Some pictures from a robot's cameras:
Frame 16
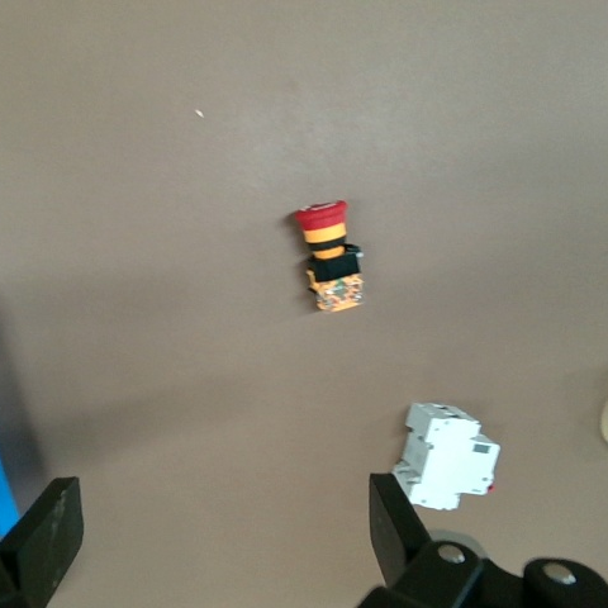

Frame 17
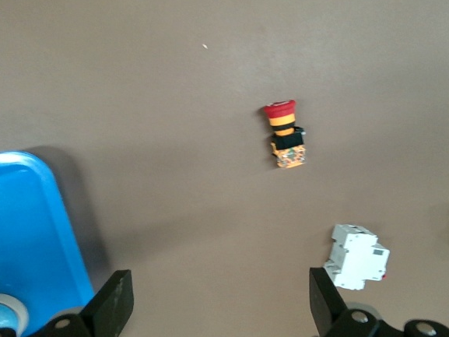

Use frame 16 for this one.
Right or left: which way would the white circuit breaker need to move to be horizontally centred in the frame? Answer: left
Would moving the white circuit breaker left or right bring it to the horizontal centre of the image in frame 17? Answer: left
